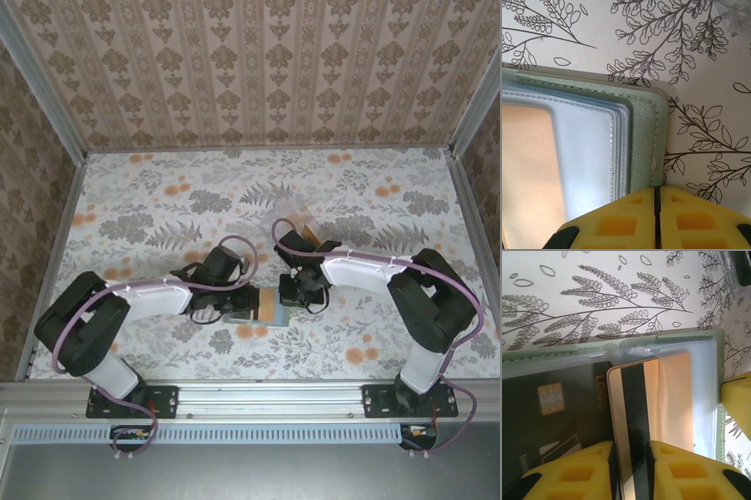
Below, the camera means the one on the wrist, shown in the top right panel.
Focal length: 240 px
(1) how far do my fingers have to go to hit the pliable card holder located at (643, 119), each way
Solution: 5 mm to the left, 34 mm up, 2 mm forward
